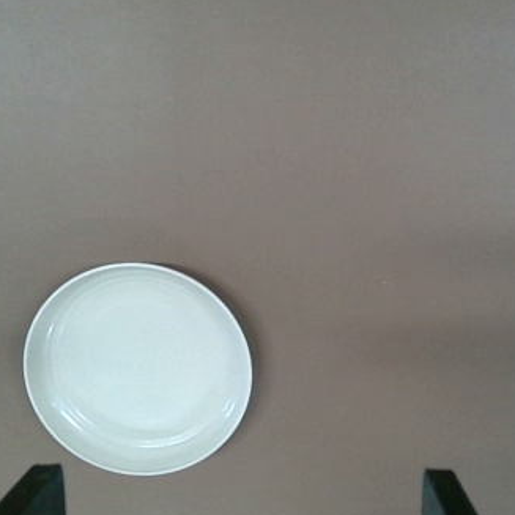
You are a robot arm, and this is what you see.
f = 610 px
From this photo, how wide is the plate @ x=136, y=356?
approx. 7.8 in
The plate @ x=136, y=356 is how far from the camera?
approx. 21.7 in
